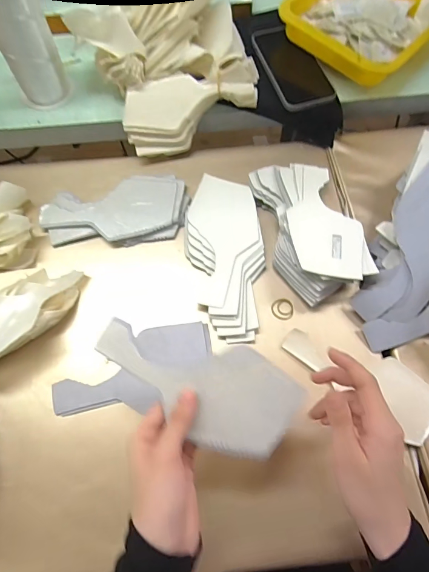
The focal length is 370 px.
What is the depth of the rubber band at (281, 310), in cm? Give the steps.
Edge pixels: (270, 309), (293, 309)
Physical size ≈ 2.9 cm
Apparent size = 293 - 270 = 23 px
Depth = focal length · physical size / apparent size = 370 · 2.9 / 23 = 46.7 cm
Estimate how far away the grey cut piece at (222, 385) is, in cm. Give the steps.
Edge pixels: (113, 319), (282, 439)
Physical size ≈ 18.0 cm
Apparent size = √((282 - 113)² + (439 - 319)²) = 207 px
Depth = focal length · physical size / apparent size = 370 · 18.0 / 207 = 32.2 cm
